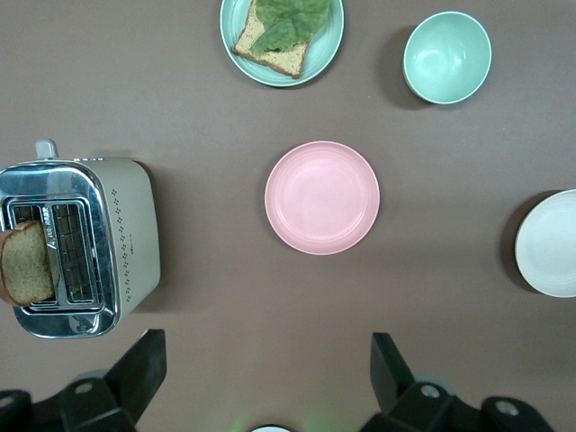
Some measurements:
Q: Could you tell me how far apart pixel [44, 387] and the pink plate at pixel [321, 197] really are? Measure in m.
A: 0.674 m
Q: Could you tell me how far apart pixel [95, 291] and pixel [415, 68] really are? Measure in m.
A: 0.600 m
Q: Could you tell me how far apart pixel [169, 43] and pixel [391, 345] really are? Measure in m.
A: 0.619 m
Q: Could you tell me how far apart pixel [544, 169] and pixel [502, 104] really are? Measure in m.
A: 0.140 m
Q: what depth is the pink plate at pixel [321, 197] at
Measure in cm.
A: 62.9 cm
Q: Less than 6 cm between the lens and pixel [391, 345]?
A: no
